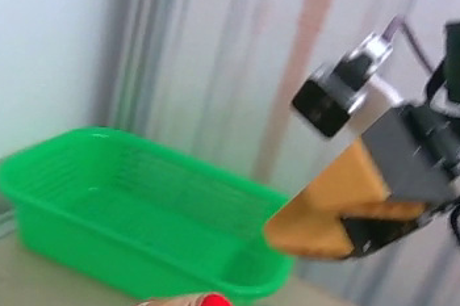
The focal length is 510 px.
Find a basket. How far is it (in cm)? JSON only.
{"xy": [117, 206], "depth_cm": 79.2}
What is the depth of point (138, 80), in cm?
84.4
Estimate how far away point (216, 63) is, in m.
0.791
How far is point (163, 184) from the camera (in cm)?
80.4
